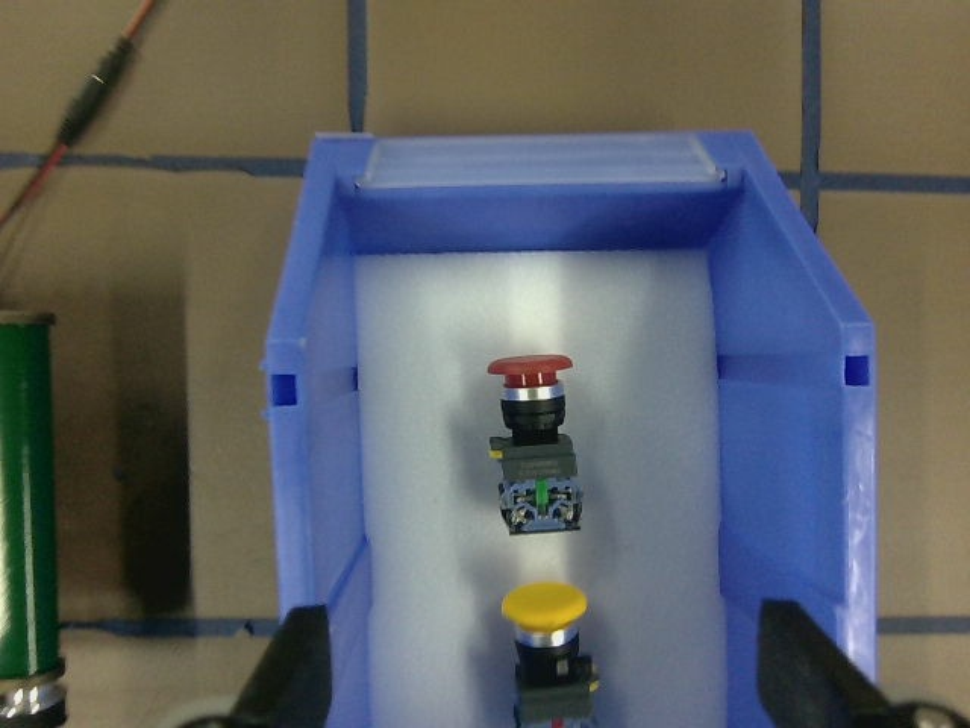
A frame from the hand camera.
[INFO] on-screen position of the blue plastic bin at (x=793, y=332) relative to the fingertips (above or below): Above.
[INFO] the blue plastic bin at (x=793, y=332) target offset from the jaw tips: Right by 105 mm / up by 57 mm / forward by 117 mm.
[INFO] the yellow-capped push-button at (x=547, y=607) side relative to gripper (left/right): Right.
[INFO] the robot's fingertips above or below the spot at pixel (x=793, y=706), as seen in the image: Above.
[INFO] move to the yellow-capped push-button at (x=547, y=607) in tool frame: Right by 14 mm / down by 67 mm / forward by 147 mm.
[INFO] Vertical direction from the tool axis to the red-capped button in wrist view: Up.
